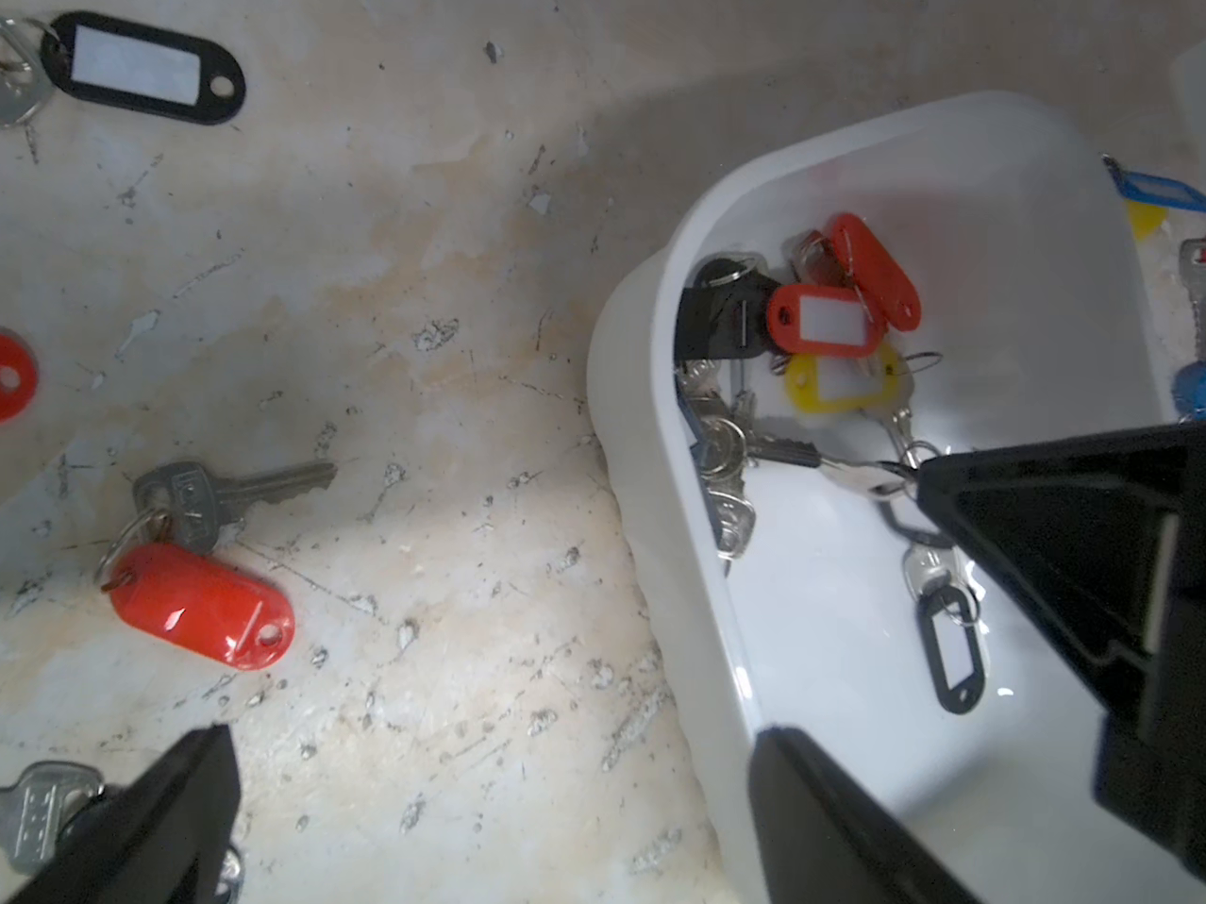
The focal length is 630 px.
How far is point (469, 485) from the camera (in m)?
0.193
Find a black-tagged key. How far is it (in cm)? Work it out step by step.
Pixel: (116, 61)
Edges: (134, 110), (152, 26)
Size in pixels = √((152 − 134)² + (110 − 26)²) = 86 px
Real size ≈ 2.2 cm
Distance = focal length × real size / size in pixels = 630 × 2.2 / 86 = 16.1 cm
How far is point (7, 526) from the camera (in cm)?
15.9
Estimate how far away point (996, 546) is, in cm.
16.0
